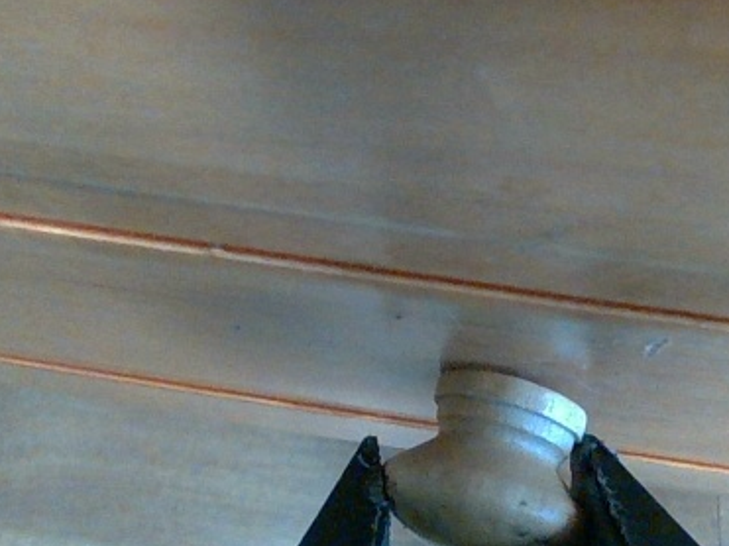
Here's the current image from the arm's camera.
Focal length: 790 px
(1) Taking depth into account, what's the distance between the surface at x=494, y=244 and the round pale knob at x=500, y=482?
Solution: About 32 millimetres.
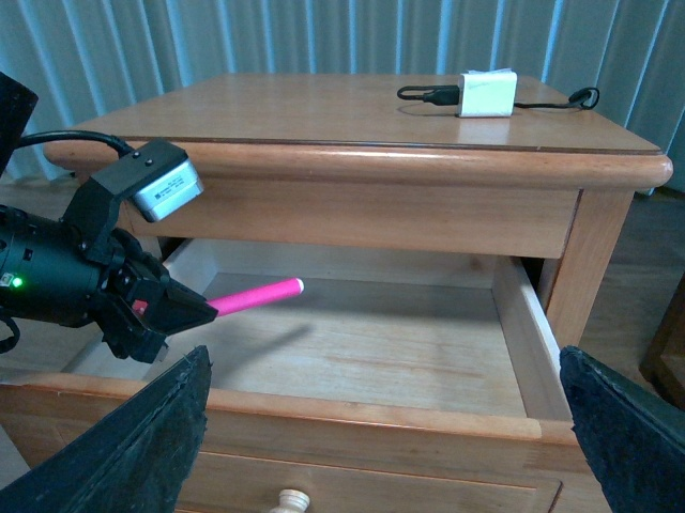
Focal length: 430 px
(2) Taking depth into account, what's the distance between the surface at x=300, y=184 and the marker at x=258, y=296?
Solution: About 93 millimetres.
